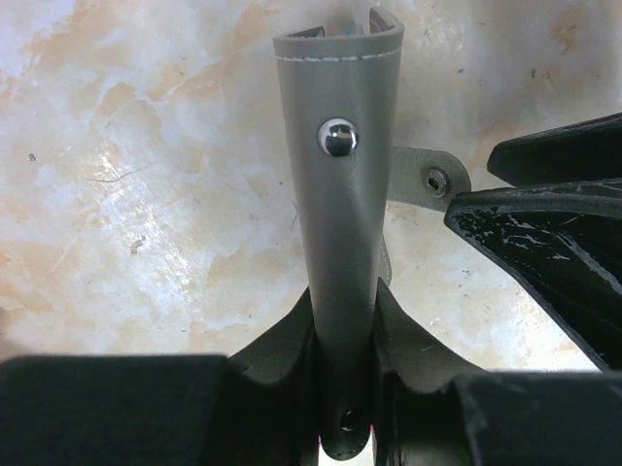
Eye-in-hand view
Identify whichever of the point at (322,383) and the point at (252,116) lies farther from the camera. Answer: The point at (252,116).
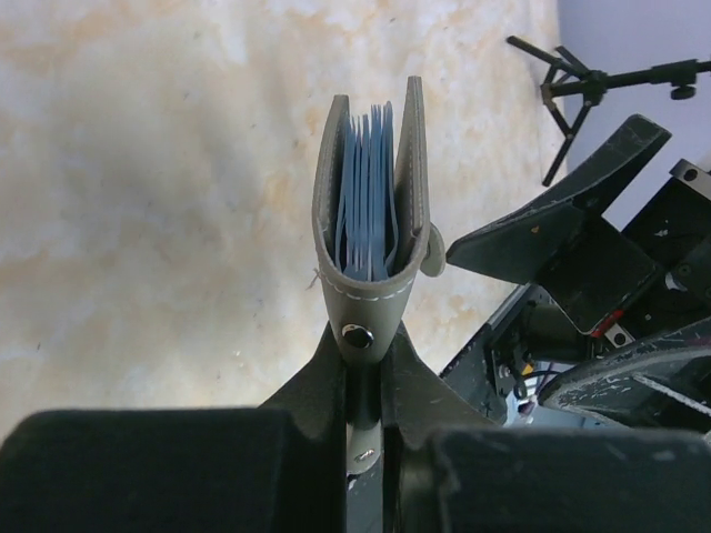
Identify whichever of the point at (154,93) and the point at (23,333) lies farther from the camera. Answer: The point at (154,93).
